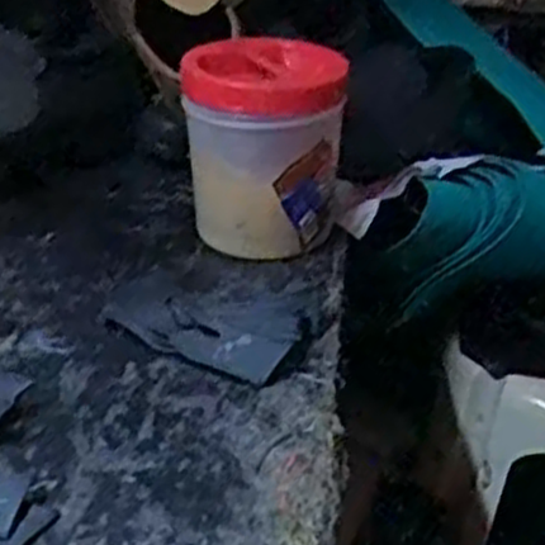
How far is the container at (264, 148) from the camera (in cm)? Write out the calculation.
Edge pixels: (264, 37), (264, 259)
Real span ≈ 16.7 cm
Apparent span = 259 - 37 = 222 px
Focal length ≈ 990 px
Depth = focal length · real span / apparent span = 990 · 16.7 / 222 = 74.5 cm
